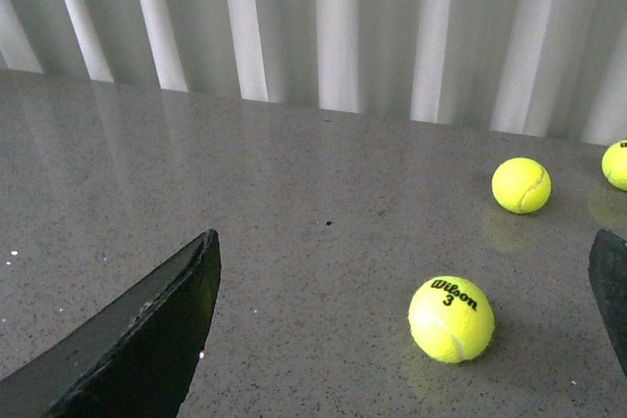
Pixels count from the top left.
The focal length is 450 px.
Prompt: How far away from the viewer does the Wilson ball sit, in millimeters? Write numbers in words.
Response: three hundred fifty-one millimetres

Prompt: What's the minimum gripper opening that fits around the Wilson ball, in millimeters? Write numbers in words.
Response: seventy millimetres

